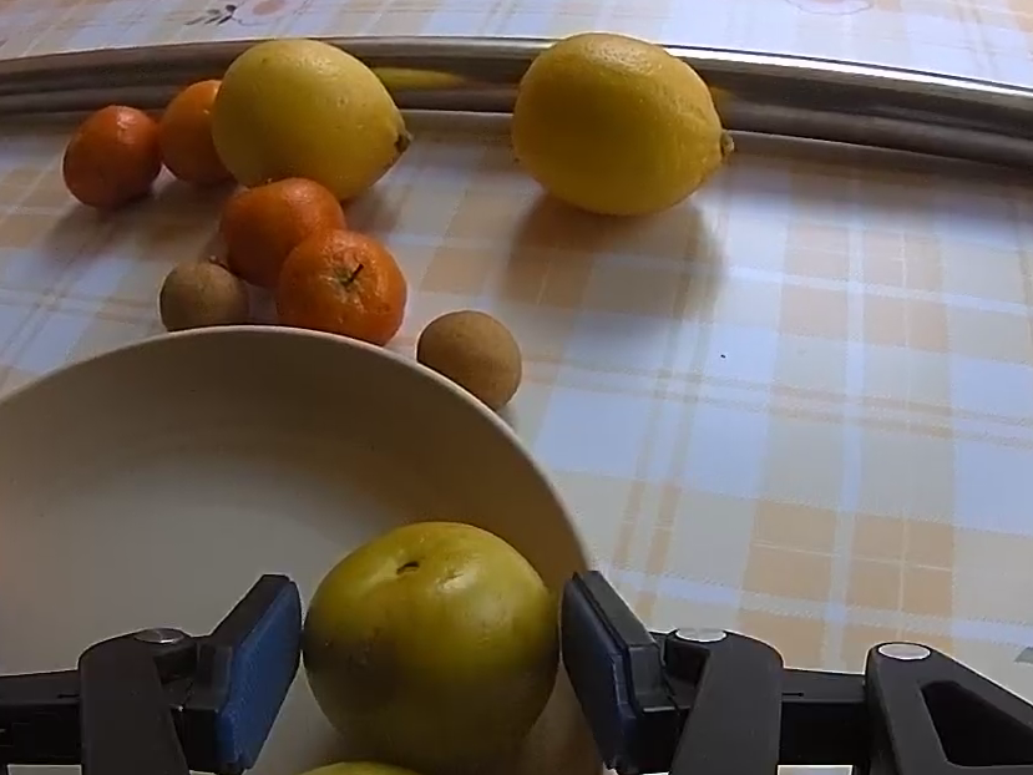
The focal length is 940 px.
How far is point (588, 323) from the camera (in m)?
0.256
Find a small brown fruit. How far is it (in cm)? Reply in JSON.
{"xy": [462, 344], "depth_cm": 22.8}
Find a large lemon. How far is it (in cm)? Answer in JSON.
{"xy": [614, 125], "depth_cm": 25.0}
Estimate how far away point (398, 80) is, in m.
0.325
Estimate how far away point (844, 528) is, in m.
0.198
